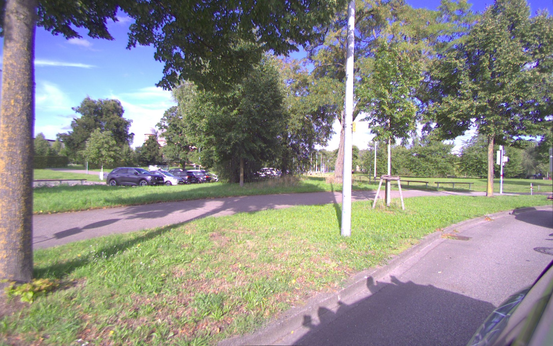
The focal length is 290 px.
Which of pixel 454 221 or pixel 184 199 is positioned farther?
pixel 184 199

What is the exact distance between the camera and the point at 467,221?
8369mm

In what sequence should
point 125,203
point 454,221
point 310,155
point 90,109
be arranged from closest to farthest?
1. point 454,221
2. point 125,203
3. point 310,155
4. point 90,109

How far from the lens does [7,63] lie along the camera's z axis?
3.17 metres

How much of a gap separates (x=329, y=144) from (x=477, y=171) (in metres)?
40.6

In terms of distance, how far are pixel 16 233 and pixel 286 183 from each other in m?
15.1

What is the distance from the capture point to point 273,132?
15641 millimetres

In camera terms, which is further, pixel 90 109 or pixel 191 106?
pixel 90 109

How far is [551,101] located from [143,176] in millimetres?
25595

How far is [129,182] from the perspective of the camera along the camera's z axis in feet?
72.3

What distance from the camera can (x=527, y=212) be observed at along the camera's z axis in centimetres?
1099

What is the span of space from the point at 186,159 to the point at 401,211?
64.2 meters

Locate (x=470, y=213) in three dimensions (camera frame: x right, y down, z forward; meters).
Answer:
(6.28, 1.34, 9.09)

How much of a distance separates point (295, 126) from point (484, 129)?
12.2m

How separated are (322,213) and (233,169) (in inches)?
561

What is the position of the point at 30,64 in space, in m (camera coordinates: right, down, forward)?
(-2.80, -1.18, 3.31)

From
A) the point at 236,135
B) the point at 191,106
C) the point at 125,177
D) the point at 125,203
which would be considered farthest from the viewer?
the point at 125,177

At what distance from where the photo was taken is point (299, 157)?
1318 inches

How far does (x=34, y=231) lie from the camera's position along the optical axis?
615cm

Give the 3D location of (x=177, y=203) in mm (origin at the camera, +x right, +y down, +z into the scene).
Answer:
(-3476, 1201, 10395)

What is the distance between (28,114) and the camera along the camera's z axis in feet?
10.7

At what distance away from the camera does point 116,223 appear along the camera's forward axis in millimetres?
7008

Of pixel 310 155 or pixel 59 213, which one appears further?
pixel 310 155
